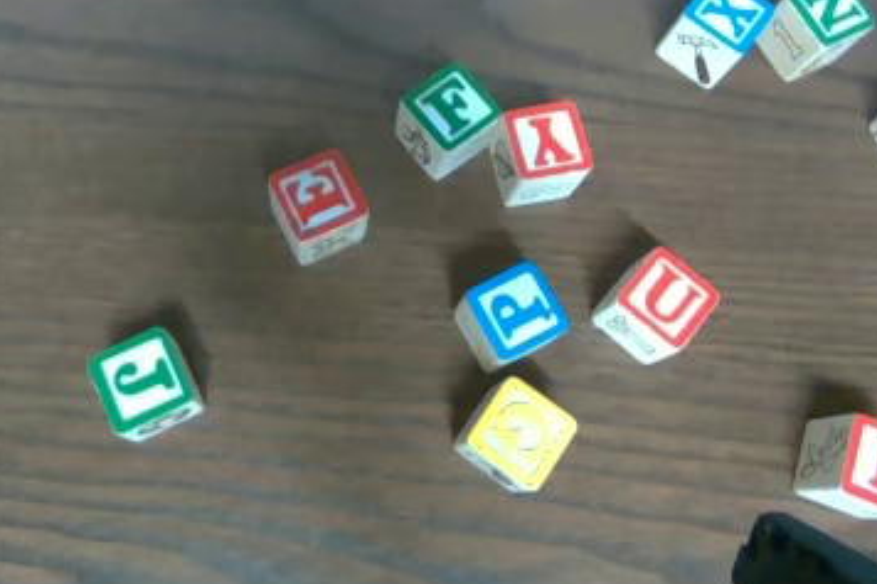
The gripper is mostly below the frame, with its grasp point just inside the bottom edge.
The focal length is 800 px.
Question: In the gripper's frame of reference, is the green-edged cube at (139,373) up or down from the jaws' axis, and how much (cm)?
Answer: You'd move 8.3 cm down.

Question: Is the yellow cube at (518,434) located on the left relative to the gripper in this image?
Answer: no

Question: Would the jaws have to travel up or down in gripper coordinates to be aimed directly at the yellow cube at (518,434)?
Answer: Shift down.

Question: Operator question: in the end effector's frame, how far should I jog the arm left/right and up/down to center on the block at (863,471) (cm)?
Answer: It's 18.6 cm right and 11.5 cm down in the gripper's frame.

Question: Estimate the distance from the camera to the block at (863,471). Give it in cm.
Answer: That's 28.4 cm.

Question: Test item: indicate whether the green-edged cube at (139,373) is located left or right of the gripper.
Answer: Left for the green-edged cube at (139,373).

